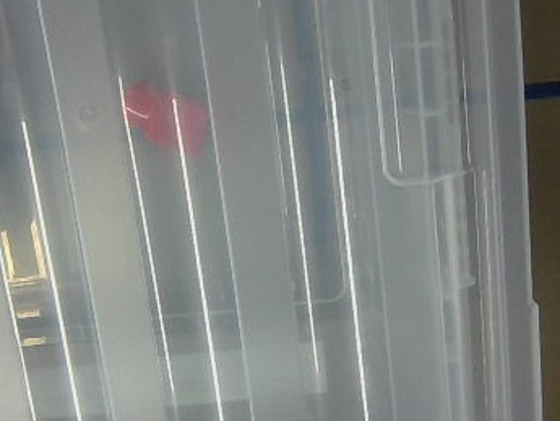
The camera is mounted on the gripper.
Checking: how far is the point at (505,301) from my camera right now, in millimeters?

279 millimeters

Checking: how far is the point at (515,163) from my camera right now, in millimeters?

272 millimeters

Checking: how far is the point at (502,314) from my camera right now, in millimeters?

281 millimeters

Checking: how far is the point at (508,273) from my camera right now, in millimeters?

277 millimeters

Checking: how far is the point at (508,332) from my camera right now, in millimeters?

280 millimeters

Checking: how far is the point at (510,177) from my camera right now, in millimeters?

273 millimeters

